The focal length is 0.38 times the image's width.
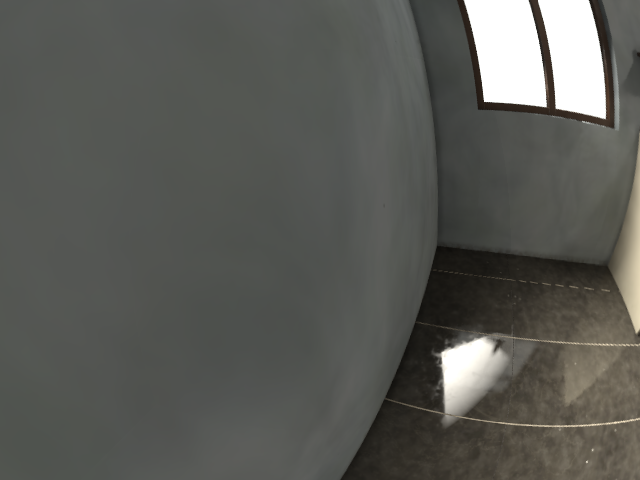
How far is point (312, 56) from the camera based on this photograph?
0.691 ft

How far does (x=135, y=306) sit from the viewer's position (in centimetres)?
10.5

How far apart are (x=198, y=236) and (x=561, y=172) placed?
1551mm

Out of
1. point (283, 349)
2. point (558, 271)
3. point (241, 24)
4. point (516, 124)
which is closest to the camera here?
point (241, 24)

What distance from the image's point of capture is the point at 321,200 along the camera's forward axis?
0.837ft

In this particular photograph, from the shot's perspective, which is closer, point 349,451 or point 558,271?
point 349,451

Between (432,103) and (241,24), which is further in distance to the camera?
(432,103)

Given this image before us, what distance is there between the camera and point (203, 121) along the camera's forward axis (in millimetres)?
130

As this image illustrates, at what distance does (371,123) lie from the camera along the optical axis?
35.6 cm

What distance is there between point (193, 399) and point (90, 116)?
0.19 metres

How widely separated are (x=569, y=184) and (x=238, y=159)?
156.3cm

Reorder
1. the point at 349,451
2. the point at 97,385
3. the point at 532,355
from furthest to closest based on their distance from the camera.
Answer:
the point at 532,355, the point at 349,451, the point at 97,385

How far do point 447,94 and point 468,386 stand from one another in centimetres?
132.8

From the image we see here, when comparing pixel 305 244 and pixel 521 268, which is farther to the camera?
pixel 521 268

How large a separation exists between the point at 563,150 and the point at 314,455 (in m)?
1.58

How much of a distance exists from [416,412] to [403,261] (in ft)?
1.86

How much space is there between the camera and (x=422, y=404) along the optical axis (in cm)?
67.9

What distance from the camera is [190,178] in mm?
130

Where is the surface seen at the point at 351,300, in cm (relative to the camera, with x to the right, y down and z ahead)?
(4.7, 9.0, 35.0)

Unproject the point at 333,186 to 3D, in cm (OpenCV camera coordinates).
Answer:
(1.5, -6.1, 27.3)

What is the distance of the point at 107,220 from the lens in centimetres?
9.0

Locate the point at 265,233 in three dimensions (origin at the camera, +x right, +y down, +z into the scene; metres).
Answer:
(-0.044, -0.005, 0.191)

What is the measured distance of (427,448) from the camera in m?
0.53
